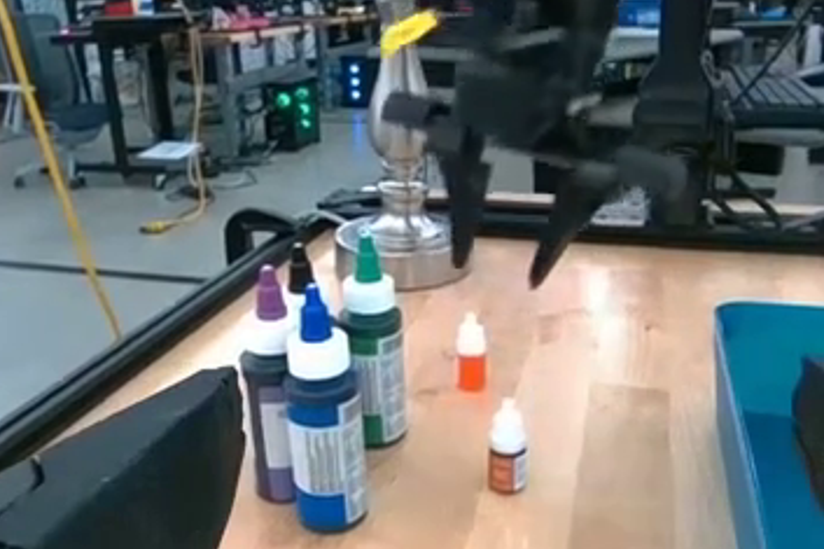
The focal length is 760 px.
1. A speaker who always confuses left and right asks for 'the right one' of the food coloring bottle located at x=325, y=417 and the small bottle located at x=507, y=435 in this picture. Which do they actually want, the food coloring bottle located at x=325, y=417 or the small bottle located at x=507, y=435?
the food coloring bottle
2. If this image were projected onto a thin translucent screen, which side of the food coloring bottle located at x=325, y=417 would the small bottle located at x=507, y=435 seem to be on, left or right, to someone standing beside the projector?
right
